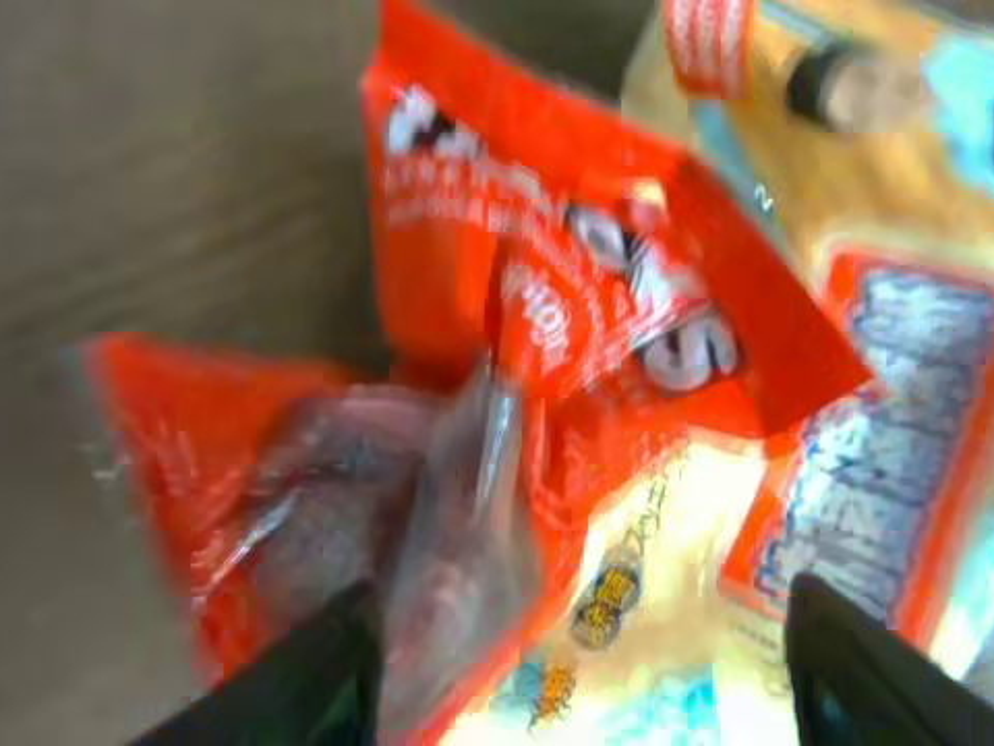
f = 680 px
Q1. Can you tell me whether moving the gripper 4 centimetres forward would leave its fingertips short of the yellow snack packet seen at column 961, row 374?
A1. yes

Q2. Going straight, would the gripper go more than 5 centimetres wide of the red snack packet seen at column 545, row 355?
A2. no

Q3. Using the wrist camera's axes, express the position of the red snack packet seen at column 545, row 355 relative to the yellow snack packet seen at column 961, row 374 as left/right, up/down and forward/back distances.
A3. 8.5 centimetres to the left, 0.4 centimetres up, 0.9 centimetres back

